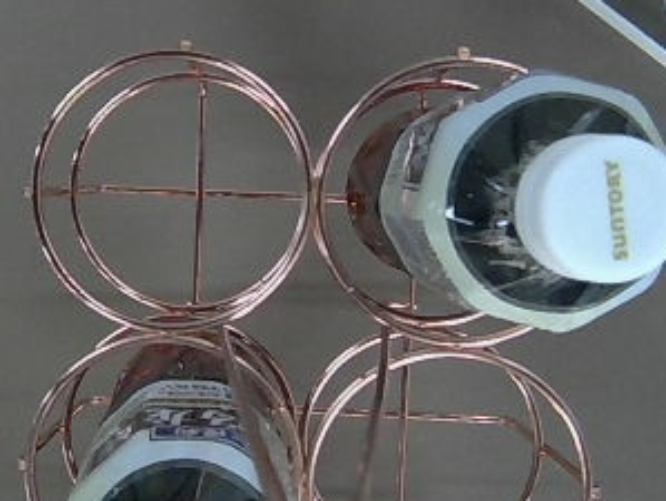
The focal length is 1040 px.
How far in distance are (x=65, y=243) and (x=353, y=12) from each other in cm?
17.4

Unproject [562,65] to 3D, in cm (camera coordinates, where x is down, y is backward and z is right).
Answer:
(-8.4, -49.0, 10.4)

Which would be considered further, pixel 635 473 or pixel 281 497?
pixel 635 473

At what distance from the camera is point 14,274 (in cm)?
48.6

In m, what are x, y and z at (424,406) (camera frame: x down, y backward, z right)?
(0.073, -0.491, 0.042)

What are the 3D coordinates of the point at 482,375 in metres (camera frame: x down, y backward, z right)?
(0.058, -0.490, 0.068)

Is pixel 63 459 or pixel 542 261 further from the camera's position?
pixel 63 459

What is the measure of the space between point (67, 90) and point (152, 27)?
0.050 m

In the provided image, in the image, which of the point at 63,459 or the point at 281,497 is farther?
the point at 63,459

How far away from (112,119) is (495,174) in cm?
28.3

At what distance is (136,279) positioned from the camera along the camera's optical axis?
487mm

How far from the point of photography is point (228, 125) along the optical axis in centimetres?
48.8

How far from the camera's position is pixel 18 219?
1.594 feet

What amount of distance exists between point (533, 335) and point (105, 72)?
23.0 centimetres

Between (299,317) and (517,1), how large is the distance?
0.579 feet

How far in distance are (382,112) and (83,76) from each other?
142 millimetres

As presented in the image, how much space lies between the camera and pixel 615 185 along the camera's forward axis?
224 millimetres

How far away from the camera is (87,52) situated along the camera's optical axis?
486mm

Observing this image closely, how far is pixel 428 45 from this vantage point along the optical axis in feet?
1.604

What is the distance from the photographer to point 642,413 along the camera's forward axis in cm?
49.2

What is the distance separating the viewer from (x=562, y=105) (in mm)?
244

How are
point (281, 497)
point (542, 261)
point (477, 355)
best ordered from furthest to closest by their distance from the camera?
point (477, 355) → point (281, 497) → point (542, 261)

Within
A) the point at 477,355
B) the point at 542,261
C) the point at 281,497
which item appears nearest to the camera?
the point at 542,261
